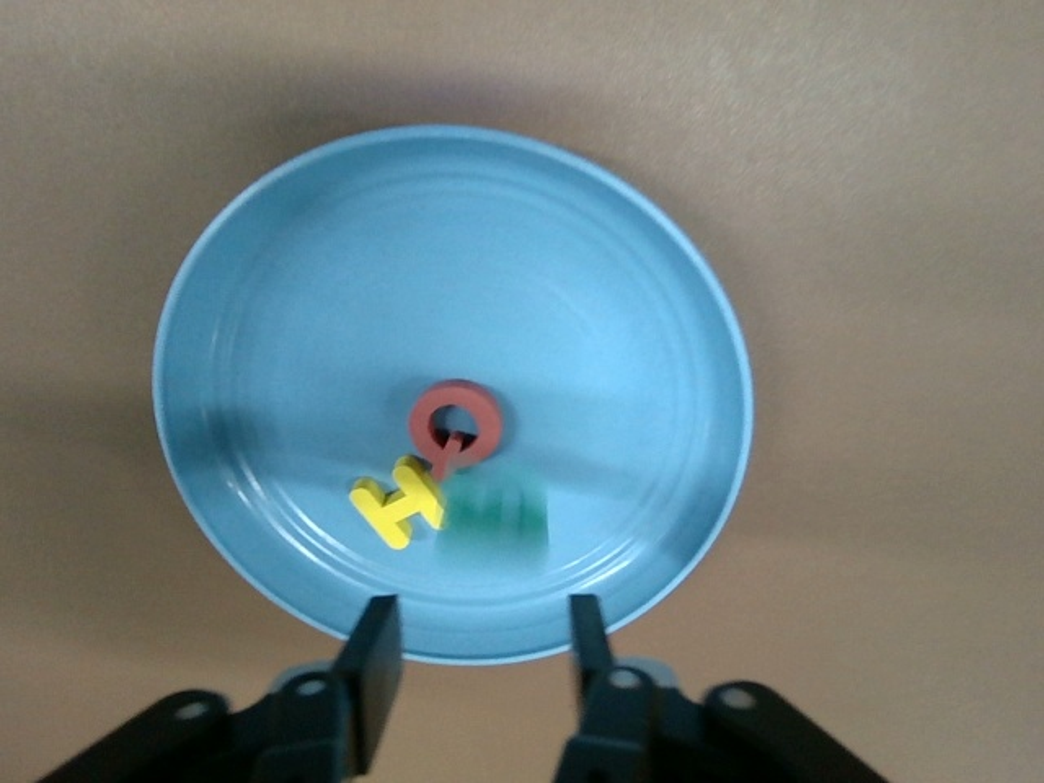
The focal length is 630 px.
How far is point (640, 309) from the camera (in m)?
0.205
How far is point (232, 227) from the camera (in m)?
0.187
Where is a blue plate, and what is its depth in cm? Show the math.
Location: (328, 296)
Edges: (164, 311), (742, 478)
Size in pixels = √((742 − 164)² + (478 − 311)²) = 602 px
Real size ≈ 19.4 cm
Distance = focal length × real size ÷ size in pixels = 630 × 19.4 ÷ 602 = 20.3 cm
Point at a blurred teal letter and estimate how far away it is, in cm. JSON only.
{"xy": [496, 516], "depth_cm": 24.2}
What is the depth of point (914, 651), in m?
0.272
